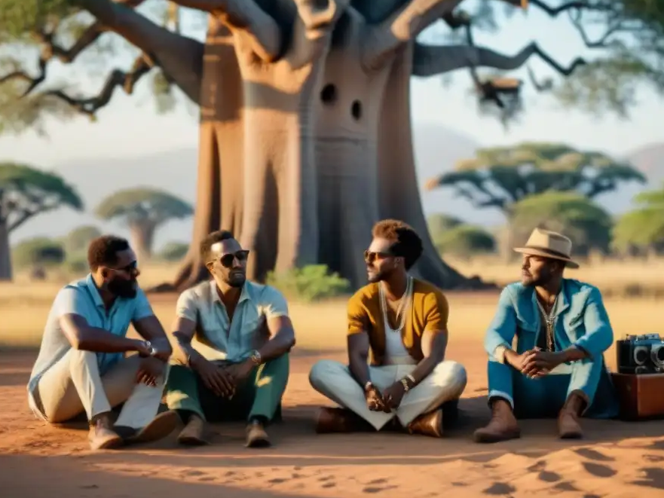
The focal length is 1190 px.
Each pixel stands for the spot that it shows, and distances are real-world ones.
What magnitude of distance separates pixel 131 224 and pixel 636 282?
28461mm

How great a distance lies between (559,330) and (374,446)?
1.21 metres

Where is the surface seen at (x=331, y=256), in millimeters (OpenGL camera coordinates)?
(-10, -102, -16034)

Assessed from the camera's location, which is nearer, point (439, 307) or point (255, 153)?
point (439, 307)

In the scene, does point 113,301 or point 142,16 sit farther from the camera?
point 142,16

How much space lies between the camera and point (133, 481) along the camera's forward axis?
4.63 meters

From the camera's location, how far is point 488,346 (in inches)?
231

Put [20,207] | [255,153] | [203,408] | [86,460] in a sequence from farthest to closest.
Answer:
[20,207]
[255,153]
[203,408]
[86,460]

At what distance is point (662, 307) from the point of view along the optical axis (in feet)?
45.5

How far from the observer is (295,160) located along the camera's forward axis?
49.3ft

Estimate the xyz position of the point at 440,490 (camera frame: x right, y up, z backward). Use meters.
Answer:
(0.41, -0.90, -4.43)

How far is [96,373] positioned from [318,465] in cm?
117

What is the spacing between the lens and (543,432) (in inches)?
225

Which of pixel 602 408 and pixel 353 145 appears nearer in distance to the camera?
pixel 602 408

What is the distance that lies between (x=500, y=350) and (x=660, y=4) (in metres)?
12.2

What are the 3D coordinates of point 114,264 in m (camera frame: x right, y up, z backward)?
(-1.02, -0.07, -5.59)

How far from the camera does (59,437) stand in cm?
568

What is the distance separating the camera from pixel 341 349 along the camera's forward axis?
32.8 ft

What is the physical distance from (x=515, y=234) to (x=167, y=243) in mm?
22024

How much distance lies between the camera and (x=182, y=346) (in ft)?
18.8

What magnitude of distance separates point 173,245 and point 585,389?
150 feet

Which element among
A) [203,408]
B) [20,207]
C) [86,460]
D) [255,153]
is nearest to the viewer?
[86,460]

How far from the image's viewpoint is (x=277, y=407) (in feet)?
20.0
